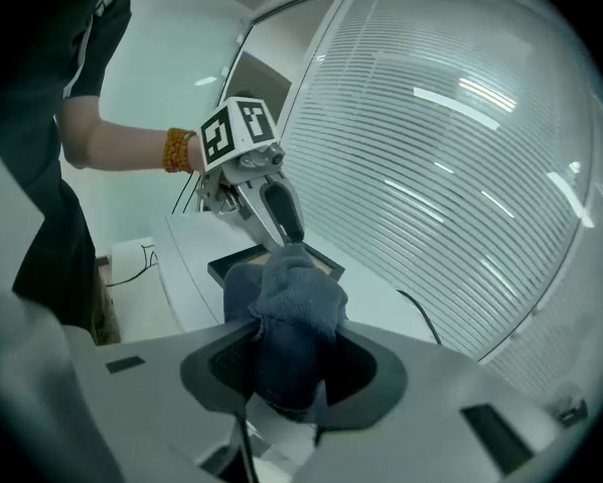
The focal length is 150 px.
- Work out how far the point at (294, 140) is from the camera's viewpoint.
A: 30 centimeters
B: 56 centimeters
C: 106 centimeters
D: 201 centimeters
- B
- What's the z-distance of the point at (375, 170) from the camera?
A: 42 centimeters
B: 64 centimeters
- A
- Note to self: check how much farther the point at (164, 178) is from the camera than the point at (317, 177).
A: 35 centimeters
B: 19 centimeters
- A
- From the camera's point of view, which is nearer: the point at (399, 169) or the point at (167, 176)?
A: the point at (399, 169)
B: the point at (167, 176)
- A
